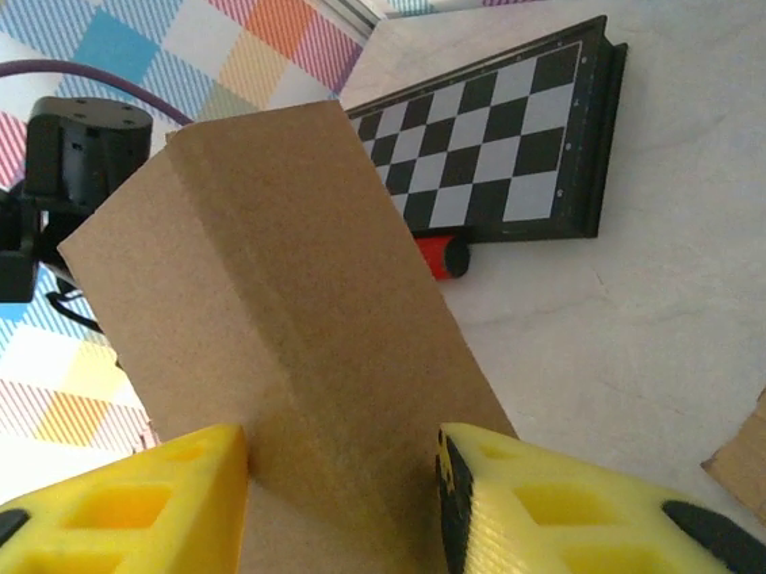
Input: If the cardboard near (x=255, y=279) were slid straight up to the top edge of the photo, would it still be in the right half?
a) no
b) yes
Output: a) no
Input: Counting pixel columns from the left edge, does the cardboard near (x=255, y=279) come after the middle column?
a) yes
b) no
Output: b) no
